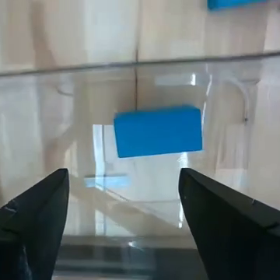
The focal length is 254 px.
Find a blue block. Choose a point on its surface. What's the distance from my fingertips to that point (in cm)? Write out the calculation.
Where the fingertips would meet: pixel (130, 180), depth ≈ 10.9 cm
Blue block: pixel (159, 131), depth ≈ 17.7 cm
Forward = object depth - fingertip depth = 17.7 - 10.9 = 6.8 cm
Right of the fingertips ≈ 2.6 cm
Down from the fingertips ≈ -2.3 cm
Total distance = √(forward² + right² + down²) = √(6.8² + 2.6² + (-2.3)²) = 7.6 cm
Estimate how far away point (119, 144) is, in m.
0.182
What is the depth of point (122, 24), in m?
0.191
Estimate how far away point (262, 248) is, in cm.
6.0
